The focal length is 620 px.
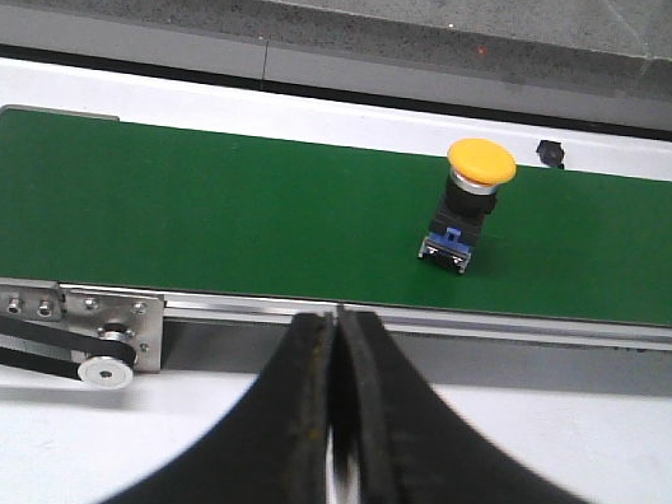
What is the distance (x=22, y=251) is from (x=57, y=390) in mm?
84

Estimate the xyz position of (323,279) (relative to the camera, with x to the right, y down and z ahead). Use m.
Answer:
(-0.007, 0.016, 0.359)

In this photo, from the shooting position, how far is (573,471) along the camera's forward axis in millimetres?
384

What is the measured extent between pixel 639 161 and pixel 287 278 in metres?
0.46

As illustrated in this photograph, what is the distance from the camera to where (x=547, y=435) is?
0.40 meters

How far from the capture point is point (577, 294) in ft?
1.27

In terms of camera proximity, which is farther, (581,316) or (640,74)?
(640,74)

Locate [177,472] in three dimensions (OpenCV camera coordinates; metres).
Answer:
(-0.016, 0.022, 0.065)

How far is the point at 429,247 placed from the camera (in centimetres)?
37.3

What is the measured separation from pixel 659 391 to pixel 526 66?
0.33 m

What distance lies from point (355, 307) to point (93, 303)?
5.51 inches

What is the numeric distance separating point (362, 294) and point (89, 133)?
0.21m

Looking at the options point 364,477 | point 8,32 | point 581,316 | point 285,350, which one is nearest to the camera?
point 364,477

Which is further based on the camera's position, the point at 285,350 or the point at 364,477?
the point at 285,350

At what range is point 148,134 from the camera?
42.5 centimetres

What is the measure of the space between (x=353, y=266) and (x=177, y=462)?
0.30 meters

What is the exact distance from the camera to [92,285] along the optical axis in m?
0.33

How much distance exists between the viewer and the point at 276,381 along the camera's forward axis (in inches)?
3.48

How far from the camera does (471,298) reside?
1.209 ft

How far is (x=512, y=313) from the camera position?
0.37m

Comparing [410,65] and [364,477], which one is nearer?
[364,477]

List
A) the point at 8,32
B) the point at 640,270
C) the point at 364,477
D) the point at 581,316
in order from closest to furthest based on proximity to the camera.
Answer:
the point at 364,477 → the point at 581,316 → the point at 640,270 → the point at 8,32

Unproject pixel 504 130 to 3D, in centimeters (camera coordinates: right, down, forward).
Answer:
(17.5, -12.6, 64.4)
